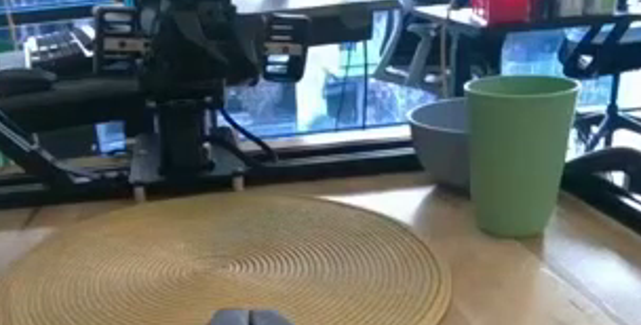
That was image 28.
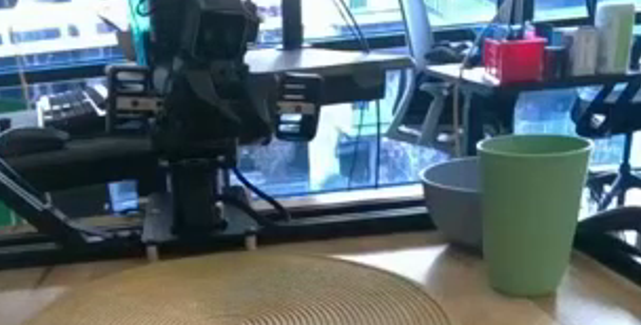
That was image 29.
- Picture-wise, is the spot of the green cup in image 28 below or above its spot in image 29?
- above
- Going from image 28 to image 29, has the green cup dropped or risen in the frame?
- dropped
